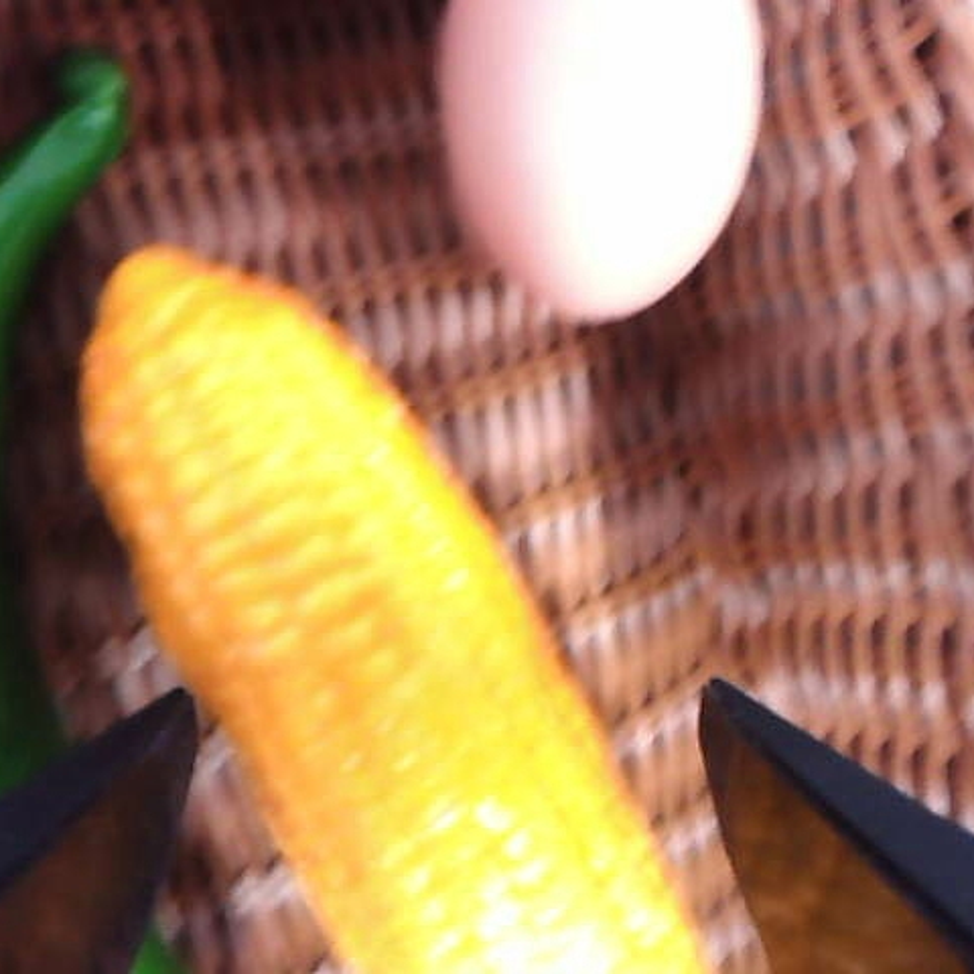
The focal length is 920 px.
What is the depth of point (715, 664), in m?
0.169
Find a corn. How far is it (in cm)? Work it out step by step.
Position in the image: (378, 672)
Edges: (222, 726), (510, 563)
Size in the image = √((510 - 222)² + (726 - 563)²) = 331 px
Actual size ≈ 4.2 cm
Depth = focal length · actual size / size in the image = 920 · 4.2 / 331 = 11.7 cm
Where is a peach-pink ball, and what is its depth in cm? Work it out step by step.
Position in the image: (599, 143)
Edges: (449, 161), (749, 161)
Size in the image = 749 - 449 = 300 px
Actual size ≈ 4.2 cm
Depth = focal length · actual size / size in the image = 920 · 4.2 / 300 = 12.9 cm
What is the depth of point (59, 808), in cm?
9.0
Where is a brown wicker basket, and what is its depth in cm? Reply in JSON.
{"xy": [843, 528], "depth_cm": 14.4}
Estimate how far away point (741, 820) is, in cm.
10.7
